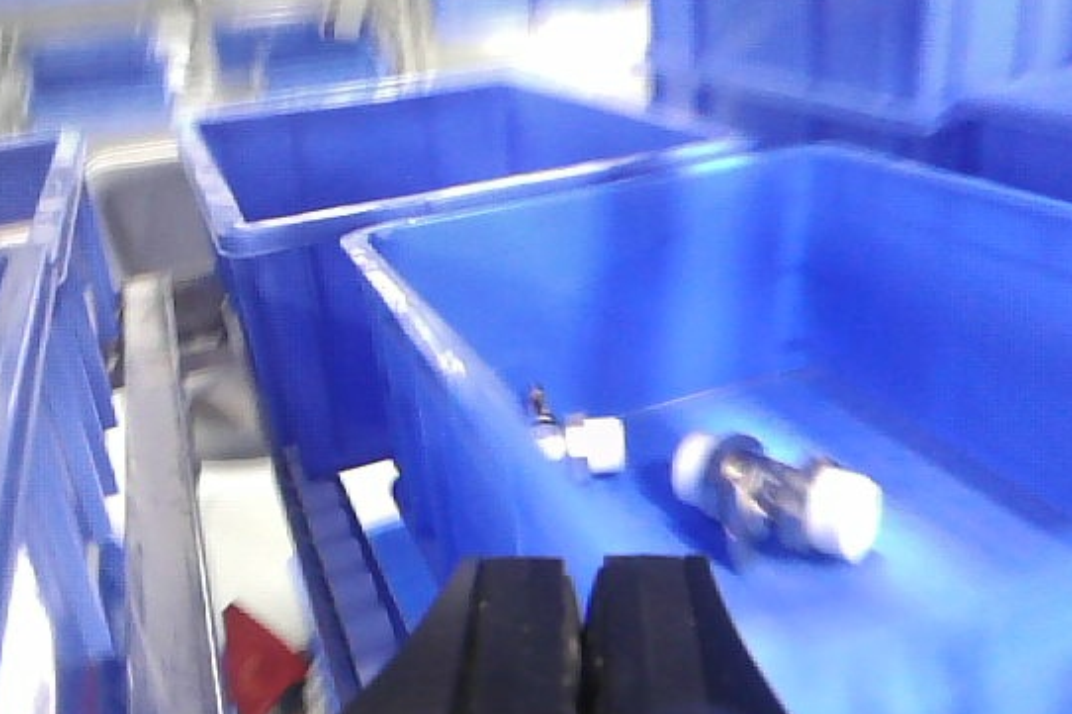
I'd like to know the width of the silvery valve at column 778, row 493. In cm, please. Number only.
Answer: 4.1
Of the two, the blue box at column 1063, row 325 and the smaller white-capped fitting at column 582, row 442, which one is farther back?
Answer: smaller white-capped fitting
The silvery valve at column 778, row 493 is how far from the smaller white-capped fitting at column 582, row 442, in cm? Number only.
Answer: 12.7
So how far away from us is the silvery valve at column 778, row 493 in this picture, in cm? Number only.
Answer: 47.6
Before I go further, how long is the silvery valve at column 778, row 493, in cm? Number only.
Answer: 10.6
